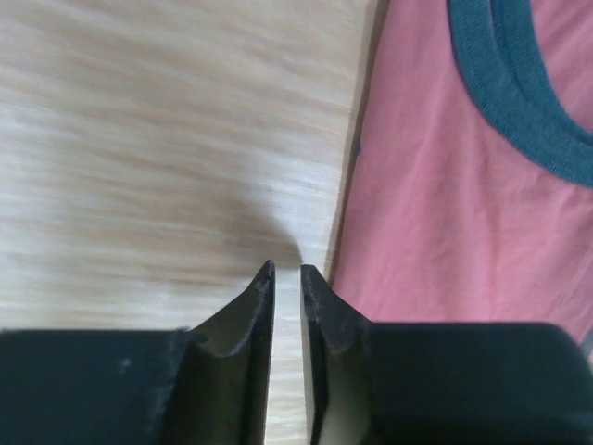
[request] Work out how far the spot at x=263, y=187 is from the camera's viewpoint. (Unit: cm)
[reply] 13.8
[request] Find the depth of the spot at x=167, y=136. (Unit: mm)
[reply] 121
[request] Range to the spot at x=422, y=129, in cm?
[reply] 15.1
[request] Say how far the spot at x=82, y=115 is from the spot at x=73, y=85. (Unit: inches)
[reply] 0.3
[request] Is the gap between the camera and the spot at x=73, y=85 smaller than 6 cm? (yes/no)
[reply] No
